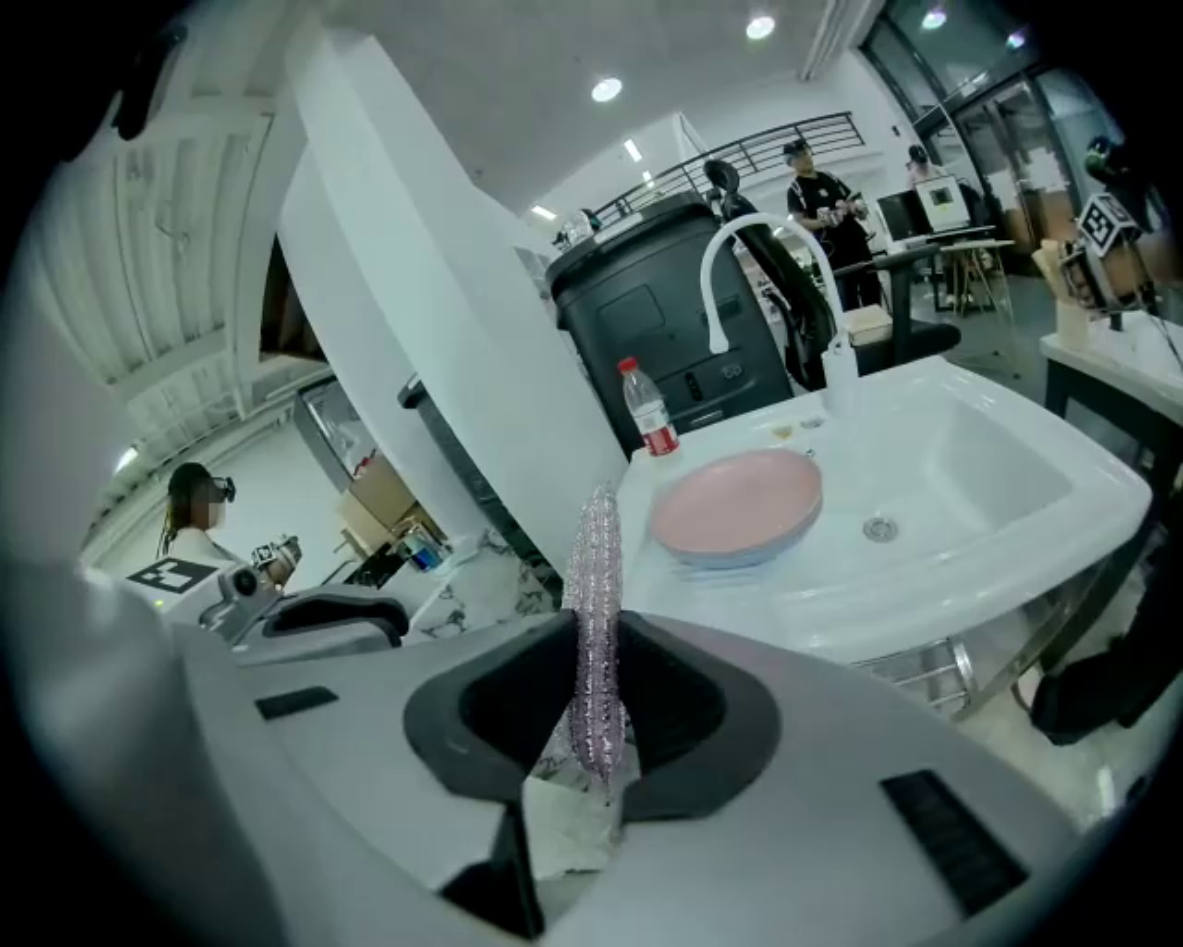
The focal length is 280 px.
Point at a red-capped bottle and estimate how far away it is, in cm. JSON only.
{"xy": [638, 411], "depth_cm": 50.9}
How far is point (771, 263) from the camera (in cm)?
64.5
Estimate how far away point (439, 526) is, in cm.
126.3
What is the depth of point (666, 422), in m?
0.513
